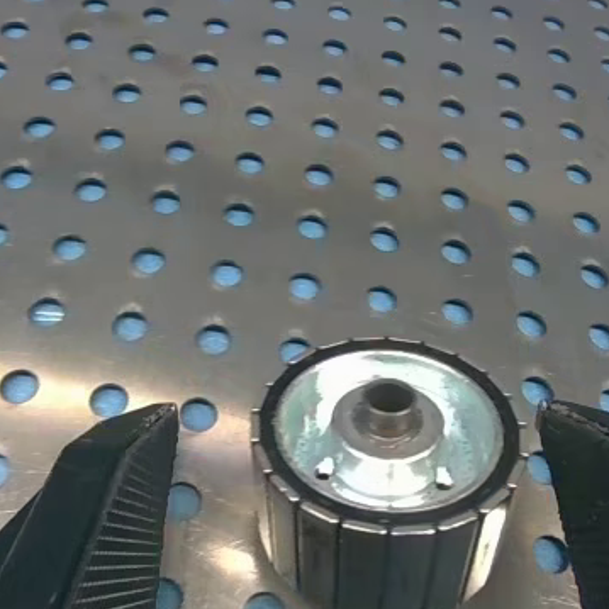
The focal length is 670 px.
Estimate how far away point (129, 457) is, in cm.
8.1
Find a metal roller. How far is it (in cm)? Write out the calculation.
Pixel: (384, 440)
Endpoints: (260, 480), (513, 480)
Apparent size = 513 - 260 = 253 px
Actual size: about 3.5 cm
Depth = focal length * actual size / apparent size = 670 * 3.5 / 253 = 9.3 cm
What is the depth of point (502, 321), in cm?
14.1
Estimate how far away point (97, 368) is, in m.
0.125
